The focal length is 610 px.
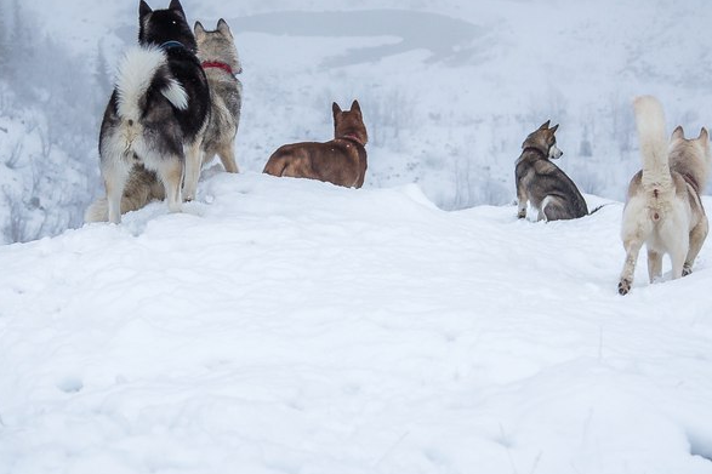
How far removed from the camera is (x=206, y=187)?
8.96 meters

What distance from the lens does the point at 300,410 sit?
3.66 m

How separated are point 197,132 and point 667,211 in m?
5.58

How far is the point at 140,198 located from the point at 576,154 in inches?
2872

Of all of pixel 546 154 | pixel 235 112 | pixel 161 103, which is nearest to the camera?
pixel 161 103

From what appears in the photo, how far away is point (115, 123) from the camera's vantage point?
22.0 feet

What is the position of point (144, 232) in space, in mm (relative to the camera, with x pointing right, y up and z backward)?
(-2313, 114, -6683)

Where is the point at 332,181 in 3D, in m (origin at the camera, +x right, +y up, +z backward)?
(-0.47, 1.19, -11.86)

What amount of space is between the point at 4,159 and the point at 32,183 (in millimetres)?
4373

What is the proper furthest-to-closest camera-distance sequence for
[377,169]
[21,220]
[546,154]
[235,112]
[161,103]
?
[377,169]
[21,220]
[546,154]
[235,112]
[161,103]

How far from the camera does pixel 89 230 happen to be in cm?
652

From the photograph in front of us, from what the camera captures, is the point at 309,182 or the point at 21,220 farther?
the point at 21,220

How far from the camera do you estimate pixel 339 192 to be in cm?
969

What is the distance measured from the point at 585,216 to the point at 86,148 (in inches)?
2145

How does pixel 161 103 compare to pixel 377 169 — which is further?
pixel 377 169

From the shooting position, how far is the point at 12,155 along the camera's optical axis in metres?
48.7

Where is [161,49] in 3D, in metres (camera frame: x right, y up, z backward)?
(-2.18, 2.14, -6.56)

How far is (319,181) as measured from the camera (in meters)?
10.7

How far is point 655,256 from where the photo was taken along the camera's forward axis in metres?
7.31

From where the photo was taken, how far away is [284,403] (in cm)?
371

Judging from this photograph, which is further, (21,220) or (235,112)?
(21,220)

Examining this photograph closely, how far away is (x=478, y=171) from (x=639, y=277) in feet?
200

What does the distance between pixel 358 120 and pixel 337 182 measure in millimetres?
1883
